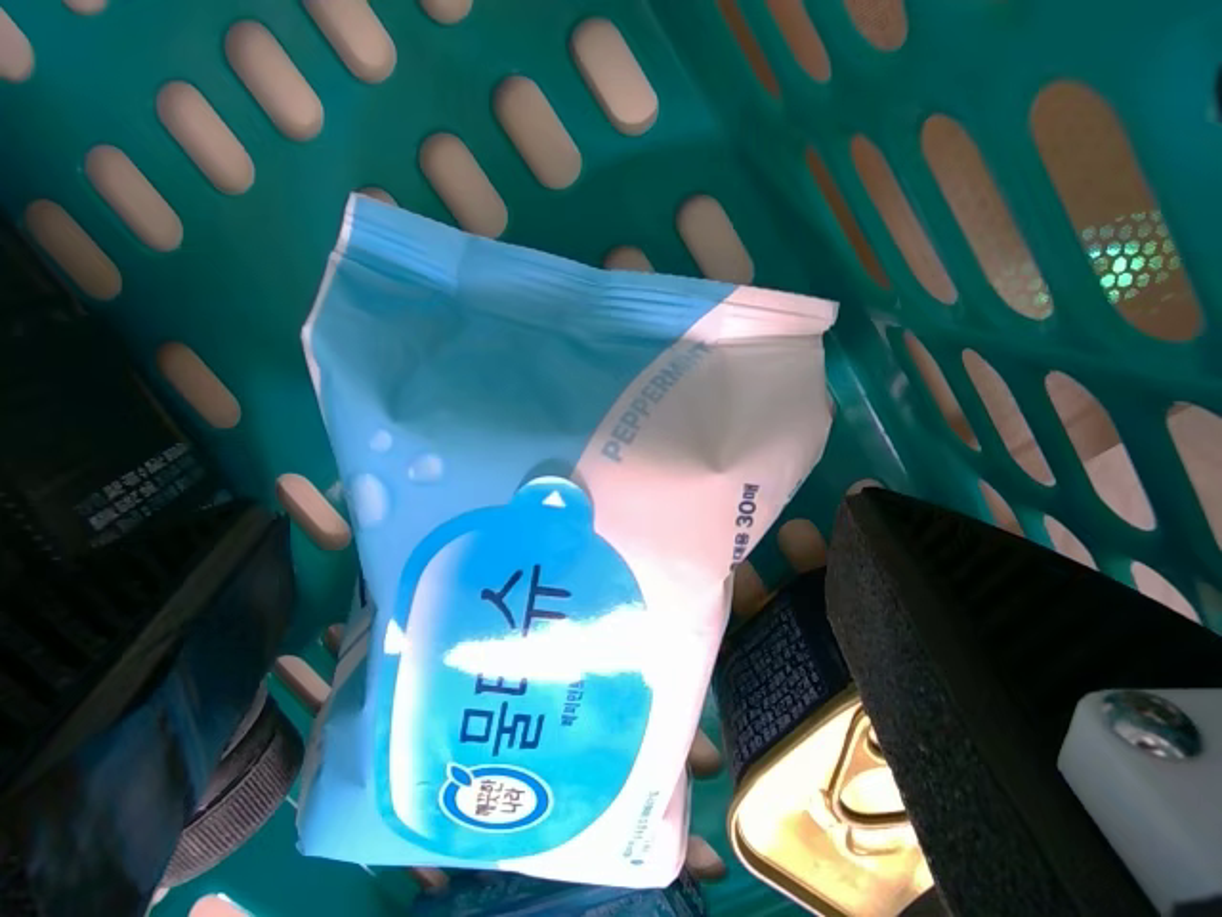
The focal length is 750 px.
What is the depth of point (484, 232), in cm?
15.2
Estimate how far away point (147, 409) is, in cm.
14.8
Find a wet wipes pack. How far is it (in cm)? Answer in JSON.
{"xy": [514, 667], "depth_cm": 12.2}
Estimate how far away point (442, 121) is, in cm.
14.5
